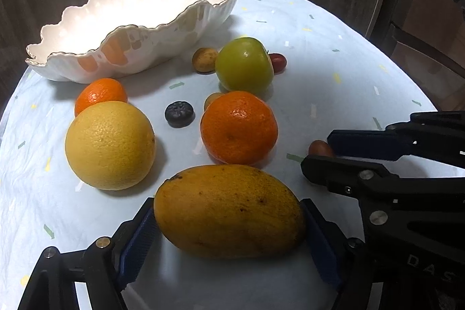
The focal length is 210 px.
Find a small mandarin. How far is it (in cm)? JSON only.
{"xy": [100, 91], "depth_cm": 12.6}
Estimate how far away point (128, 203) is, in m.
0.117
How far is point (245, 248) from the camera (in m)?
0.084
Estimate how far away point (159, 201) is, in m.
0.088
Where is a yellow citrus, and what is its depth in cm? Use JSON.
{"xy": [109, 145], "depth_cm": 9.0}
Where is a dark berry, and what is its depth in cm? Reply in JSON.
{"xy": [179, 114], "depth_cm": 14.7}
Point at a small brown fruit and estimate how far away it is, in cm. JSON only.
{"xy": [203, 59], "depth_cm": 17.7}
